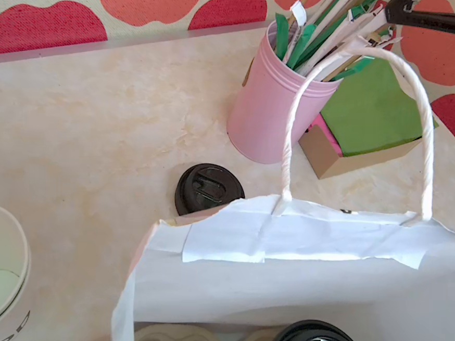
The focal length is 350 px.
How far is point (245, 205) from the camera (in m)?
0.152
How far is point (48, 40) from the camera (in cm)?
49.5
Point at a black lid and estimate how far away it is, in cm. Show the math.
Position in the image: (210, 187)
Edge pixels: (175, 193), (236, 178)
Size in the image = √((236 − 175)² + (193 − 178)²) = 63 px
Actual size ≈ 8.1 cm
Distance from the camera = focal length × actual size / size in the image = 350 × 8.1 / 63 = 45.0 cm
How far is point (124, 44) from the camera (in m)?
0.555
